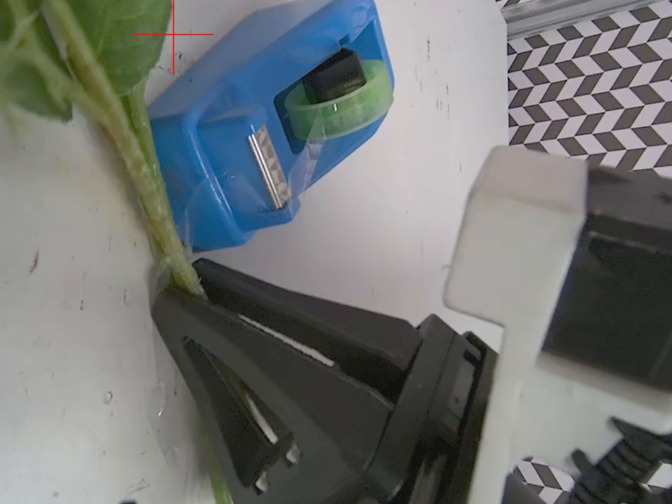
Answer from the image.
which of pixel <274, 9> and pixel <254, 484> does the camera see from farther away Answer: pixel <274, 9>
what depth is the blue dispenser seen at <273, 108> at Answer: approx. 18.3 cm
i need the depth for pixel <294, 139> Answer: approx. 20.1 cm
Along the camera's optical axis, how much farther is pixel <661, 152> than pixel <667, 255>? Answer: approx. 63.8 cm
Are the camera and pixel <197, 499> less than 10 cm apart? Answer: no
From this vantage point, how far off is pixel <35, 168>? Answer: approx. 13.3 cm
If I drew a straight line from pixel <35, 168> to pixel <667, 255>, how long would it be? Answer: approx. 15.0 cm
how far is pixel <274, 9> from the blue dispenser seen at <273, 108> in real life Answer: approx. 6.6 cm
